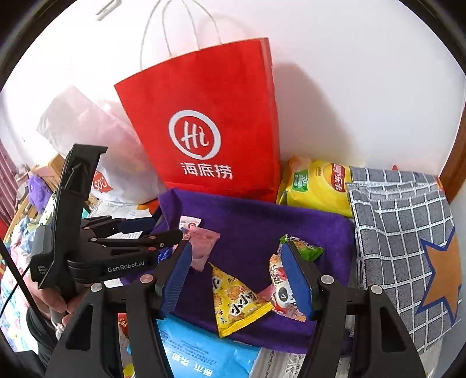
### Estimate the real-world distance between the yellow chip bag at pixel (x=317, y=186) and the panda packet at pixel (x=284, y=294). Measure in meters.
0.191 m.

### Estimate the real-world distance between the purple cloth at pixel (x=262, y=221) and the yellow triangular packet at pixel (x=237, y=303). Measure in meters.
0.152 m.

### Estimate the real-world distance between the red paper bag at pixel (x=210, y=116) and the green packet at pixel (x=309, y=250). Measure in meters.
0.222 m.

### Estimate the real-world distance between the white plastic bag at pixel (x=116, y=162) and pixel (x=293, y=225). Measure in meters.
0.350 m.

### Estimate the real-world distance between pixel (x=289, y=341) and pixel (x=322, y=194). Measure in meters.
0.231 m.

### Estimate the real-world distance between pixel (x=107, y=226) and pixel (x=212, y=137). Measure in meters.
0.181 m.

